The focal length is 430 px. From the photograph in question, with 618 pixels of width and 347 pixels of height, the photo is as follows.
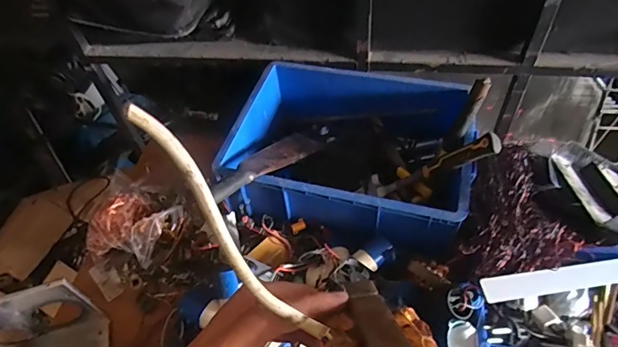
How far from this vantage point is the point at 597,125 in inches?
51.76

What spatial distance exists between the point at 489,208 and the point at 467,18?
447mm

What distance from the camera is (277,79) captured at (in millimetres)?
1044

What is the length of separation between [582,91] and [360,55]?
30.78 inches

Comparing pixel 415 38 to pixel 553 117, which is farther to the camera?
pixel 553 117

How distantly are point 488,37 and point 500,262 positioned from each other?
1.711ft

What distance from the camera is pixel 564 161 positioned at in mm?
852

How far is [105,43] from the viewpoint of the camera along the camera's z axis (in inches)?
43.81

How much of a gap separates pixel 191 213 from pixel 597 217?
2.605 feet

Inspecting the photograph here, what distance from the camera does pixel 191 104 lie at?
2.132m

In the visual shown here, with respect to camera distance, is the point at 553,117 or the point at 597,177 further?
the point at 553,117

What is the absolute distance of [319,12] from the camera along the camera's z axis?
97.1cm

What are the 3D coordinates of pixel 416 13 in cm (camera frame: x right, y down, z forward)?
(23.8, -35.4, 94.7)

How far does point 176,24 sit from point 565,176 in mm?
878

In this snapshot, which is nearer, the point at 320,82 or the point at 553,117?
the point at 320,82

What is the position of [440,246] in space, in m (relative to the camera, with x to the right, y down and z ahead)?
(0.255, 0.142, 0.831)

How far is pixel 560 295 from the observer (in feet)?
2.440

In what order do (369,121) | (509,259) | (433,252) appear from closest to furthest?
(509,259)
(433,252)
(369,121)

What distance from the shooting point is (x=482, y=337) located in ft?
2.320

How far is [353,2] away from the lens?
918 millimetres

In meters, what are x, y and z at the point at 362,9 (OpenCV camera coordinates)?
(0.116, -0.355, 0.926)

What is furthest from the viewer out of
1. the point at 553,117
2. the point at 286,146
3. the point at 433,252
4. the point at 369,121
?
the point at 553,117

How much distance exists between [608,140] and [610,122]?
58mm
